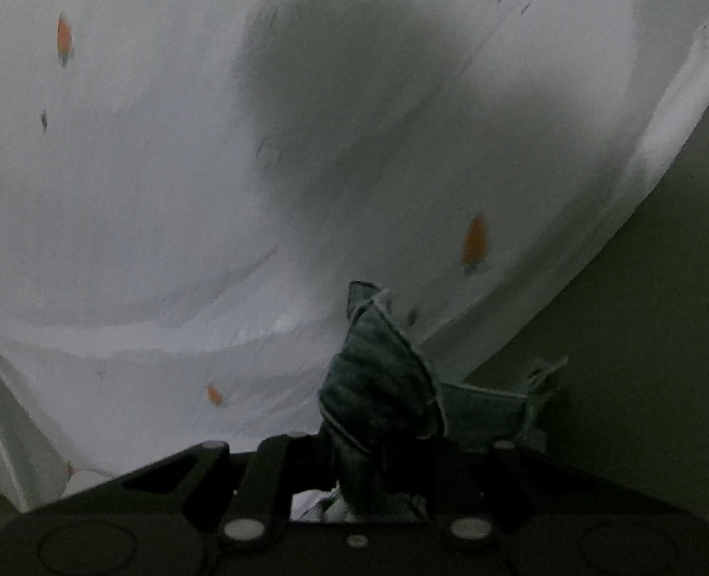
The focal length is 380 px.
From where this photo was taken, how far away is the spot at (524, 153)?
In camera coordinates, the spot at (524, 153) has a depth of 341 mm.
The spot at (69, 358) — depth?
The spot at (69, 358) has a depth from the camera of 549 mm.
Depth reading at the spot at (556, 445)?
The distance from the camera to the spot at (556, 445) is 352 mm.
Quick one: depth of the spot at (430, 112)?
The spot at (430, 112) is at a depth of 331 mm.
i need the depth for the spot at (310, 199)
The spot at (310, 199) sits 389 mm from the camera.
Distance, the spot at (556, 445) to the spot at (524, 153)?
The spot at (556, 445) and the spot at (524, 153) sit about 303 mm from each other.
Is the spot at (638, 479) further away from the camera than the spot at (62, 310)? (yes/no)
no
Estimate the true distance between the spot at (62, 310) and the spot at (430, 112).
The estimated distance from the spot at (430, 112) to the spot at (62, 310) is 590 mm.
